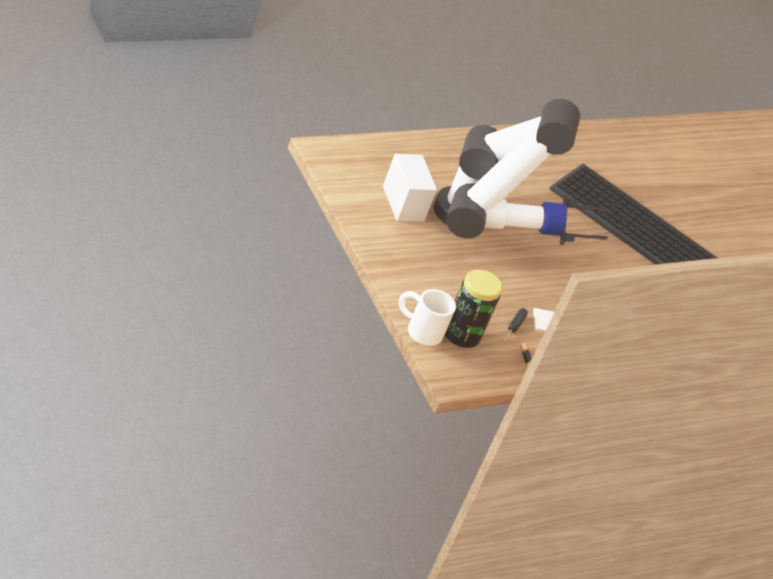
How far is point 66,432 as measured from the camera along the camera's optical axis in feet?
14.264

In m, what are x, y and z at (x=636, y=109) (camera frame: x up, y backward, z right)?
(0.532, -5.877, 0.739)

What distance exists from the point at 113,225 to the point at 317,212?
553 millimetres

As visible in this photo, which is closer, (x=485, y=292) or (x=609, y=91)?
(x=485, y=292)

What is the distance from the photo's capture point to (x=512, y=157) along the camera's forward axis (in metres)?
3.874

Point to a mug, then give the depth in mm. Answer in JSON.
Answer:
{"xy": [429, 316], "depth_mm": 3698}

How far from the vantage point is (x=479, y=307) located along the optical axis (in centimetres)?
368.9

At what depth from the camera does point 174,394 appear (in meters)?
4.519

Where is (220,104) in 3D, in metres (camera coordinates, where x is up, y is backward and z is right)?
(0.497, -5.333, -0.446)

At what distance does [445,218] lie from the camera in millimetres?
4008

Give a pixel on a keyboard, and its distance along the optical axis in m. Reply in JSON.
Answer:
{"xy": [629, 219], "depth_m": 4.178}

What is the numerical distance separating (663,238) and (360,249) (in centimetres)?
68.7

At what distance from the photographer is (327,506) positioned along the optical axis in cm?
440.8

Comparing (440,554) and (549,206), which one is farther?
(549,206)

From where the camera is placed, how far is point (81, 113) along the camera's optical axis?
514.2 cm

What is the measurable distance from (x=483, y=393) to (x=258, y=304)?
1.234 m

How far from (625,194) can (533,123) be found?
17.64 inches

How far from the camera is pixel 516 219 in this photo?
3933mm

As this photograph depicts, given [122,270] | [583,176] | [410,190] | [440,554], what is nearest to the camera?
[440,554]
